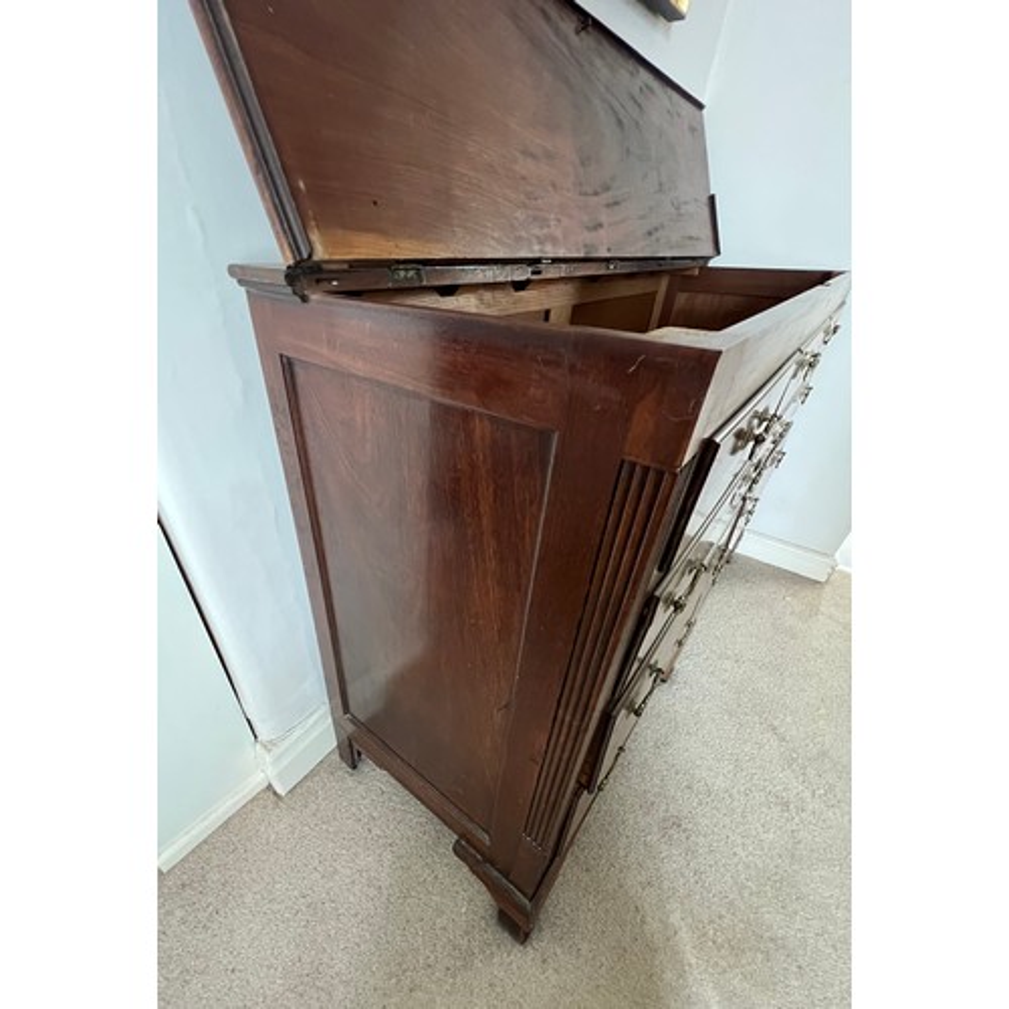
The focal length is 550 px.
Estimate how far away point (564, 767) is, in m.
0.727
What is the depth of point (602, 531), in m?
0.544
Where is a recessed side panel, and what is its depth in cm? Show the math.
Position in the image: (422, 564)
Edges: (390, 386), (475, 822)
Size in pixels = sqrt((475 - 390)**2 + (822 - 386)**2) = 444 px
Real size ~ 58.6 cm
Depth = focal length * real size / size in pixels = 550 * 58.6 / 444 = 72.6 cm
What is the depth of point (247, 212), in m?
0.712
